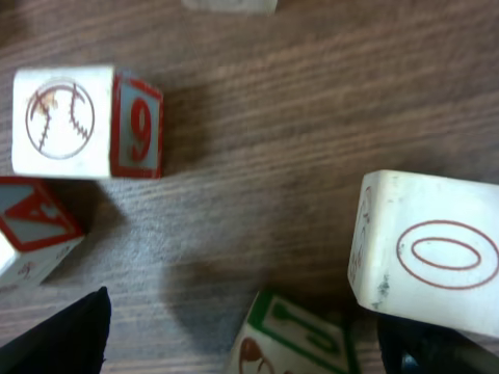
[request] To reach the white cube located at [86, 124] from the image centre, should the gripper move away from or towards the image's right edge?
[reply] away from
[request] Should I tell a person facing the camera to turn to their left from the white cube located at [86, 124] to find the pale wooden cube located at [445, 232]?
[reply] yes
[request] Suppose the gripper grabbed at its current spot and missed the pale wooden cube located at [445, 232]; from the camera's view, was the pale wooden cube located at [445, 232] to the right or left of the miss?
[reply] right
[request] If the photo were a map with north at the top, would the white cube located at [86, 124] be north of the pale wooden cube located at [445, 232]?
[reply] yes
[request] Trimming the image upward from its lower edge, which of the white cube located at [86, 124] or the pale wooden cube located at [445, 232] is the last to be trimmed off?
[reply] the white cube
